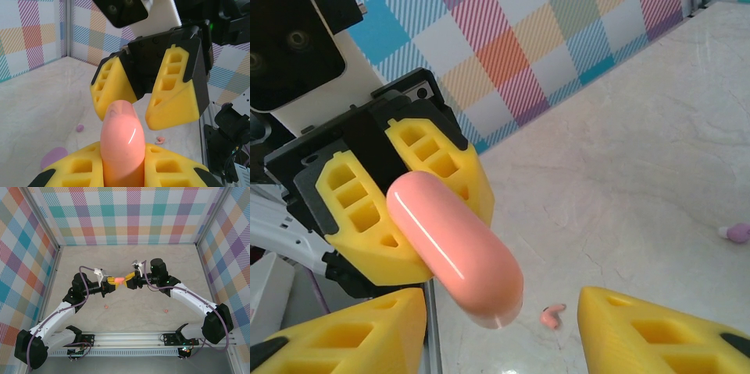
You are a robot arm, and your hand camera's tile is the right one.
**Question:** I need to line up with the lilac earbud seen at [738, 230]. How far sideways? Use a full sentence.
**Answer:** Lining my fingers up with the lilac earbud seen at [738, 230] takes a sideways move of 0.236 metres right.

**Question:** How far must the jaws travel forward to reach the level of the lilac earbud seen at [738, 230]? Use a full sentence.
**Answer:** The forward offset of the lilac earbud seen at [738, 230] from the gripper's fingertips along the approach axis is 0.183 metres.

